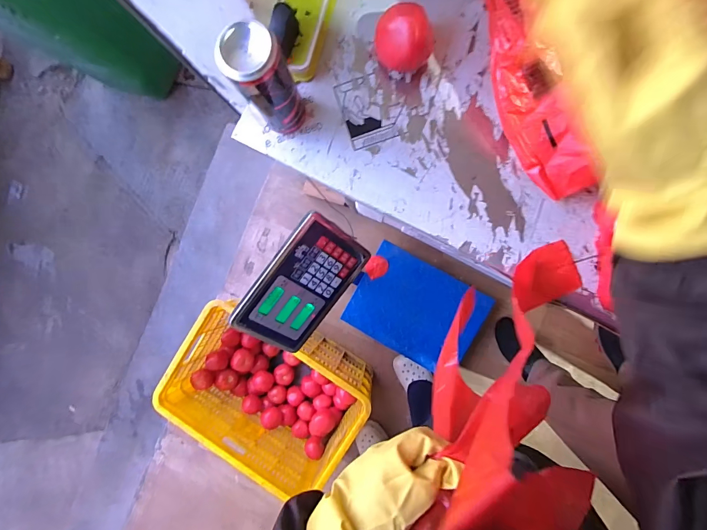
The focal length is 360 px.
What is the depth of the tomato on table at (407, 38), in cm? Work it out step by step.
Endpoints: (403, 2), (403, 73)
Physical size ≈ 8.0 cm
Size in the image = 73 - 2 = 71 px
Distance from the camera = focal length × physical size / size in the image = 360 × 8.0 / 71 = 40.6 cm
